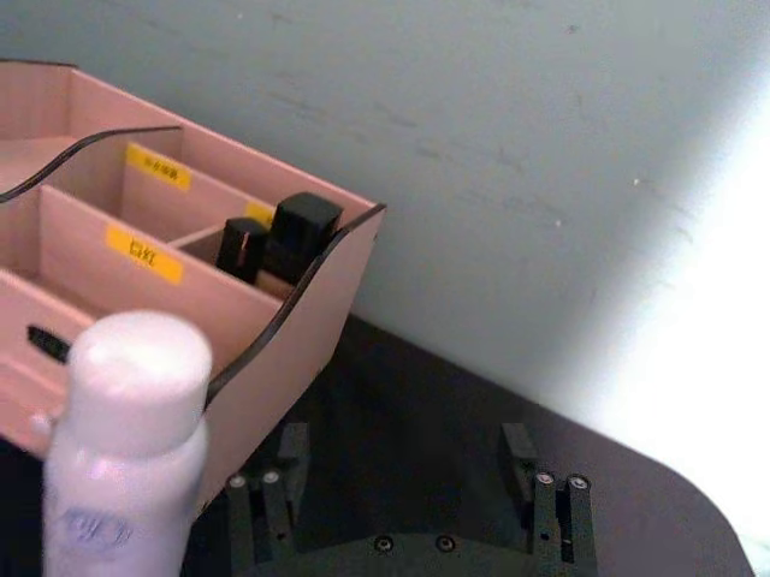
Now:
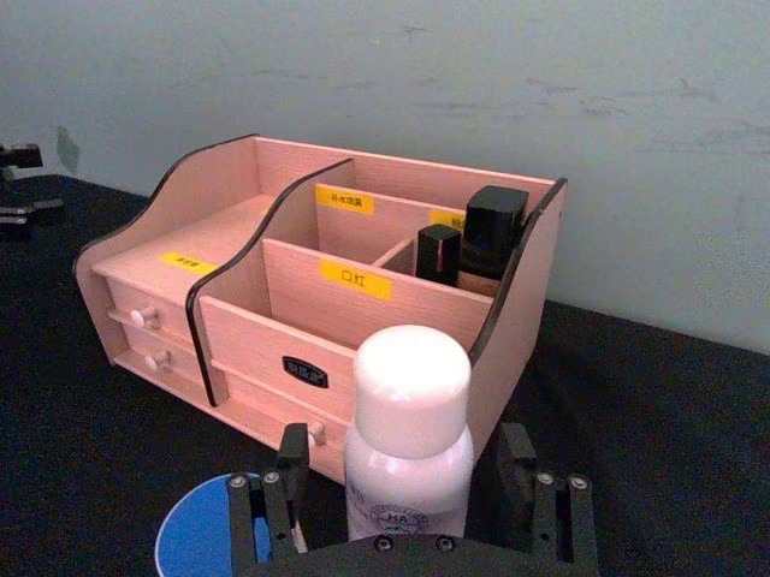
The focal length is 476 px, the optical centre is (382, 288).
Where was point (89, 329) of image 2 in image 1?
out of view
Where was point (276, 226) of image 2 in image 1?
[64, 176]
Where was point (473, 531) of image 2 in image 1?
[216, 538]
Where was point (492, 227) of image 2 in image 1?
[300, 233]
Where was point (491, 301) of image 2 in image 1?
[280, 305]
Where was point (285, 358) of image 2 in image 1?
[31, 328]
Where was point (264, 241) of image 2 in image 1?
[42, 188]
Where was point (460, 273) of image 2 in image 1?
[260, 272]
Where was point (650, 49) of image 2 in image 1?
[480, 112]
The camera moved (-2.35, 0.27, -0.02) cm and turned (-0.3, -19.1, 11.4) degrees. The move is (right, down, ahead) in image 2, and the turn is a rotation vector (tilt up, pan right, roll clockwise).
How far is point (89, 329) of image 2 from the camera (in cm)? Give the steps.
Same point in image 1: out of view, so can't triangulate
Estimated depth ≈ 40.7 cm
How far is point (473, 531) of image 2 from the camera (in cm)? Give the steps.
Same point in image 1: (216, 538)
Lens distortion: small
With the camera's turn undone = (216, 538) rotated by (0.3, 19.1, -11.4) degrees = (429, 536)
Shift in x = 429 - 473 = -44 px
Pixels from centre = 429 - 382 = 47 px
Depth = (focal length · move right - pixels from centre · move ahead) / shift = (476 · (-2.35) - 47 · (-0.02)) / (-44) = (-1118.6 - (-0.94)) / (-44) = -1117.66 / (-44) = 25.4 cm
